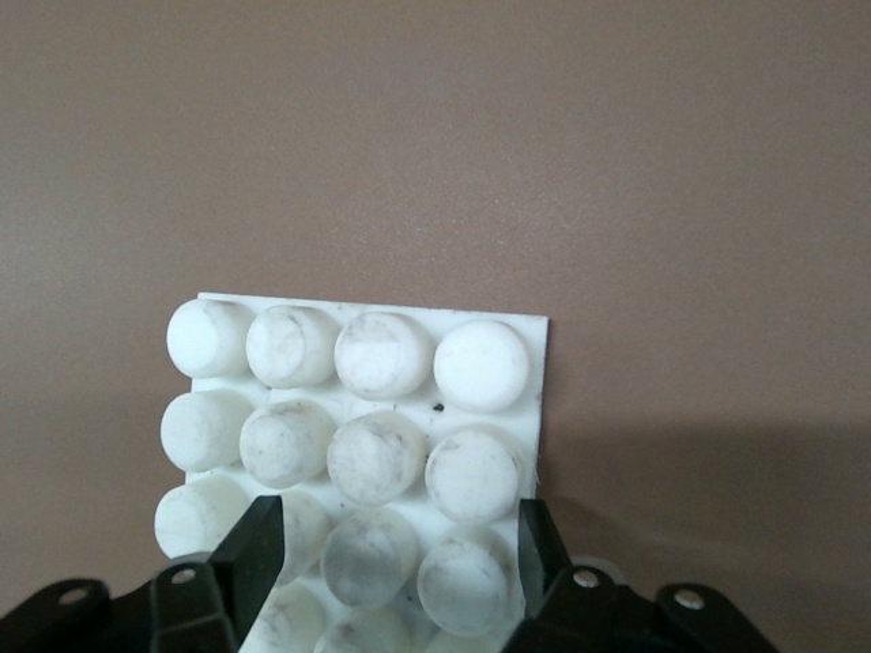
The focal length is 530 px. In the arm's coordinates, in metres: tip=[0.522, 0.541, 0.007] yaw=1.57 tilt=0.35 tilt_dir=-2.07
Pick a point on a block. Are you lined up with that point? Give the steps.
Block: at (388, 421)
Spot straight below the gripper: (404, 520)
Offset right in the picture ≈ 0.001 m
Offset up in the picture ≈ 0.033 m
Picture right, in the arm's axes = (cos(yaw), sin(yaw)) = (cos(1.57), sin(1.57)) = (0.001, 1.000)
Picture up, in the arm's axes = (-sin(yaw), cos(yaw)) = (-1.000, 0.001)
Move = offset right × picture right + offset up × picture up = 0.001 × (0.001, 1.000) + 0.033 × (-1.000, 0.001) = (-0.033, 0.001) m
Goal = tip + move = (0.522, 0.541) + (-0.033, 0.001) = (0.489, 0.542) m
Distance to move = √((-0.033)² + 0.001²) = 0.033 m
Lined up (within 0.02 m)? 0.033 ≥ 0.02, so no
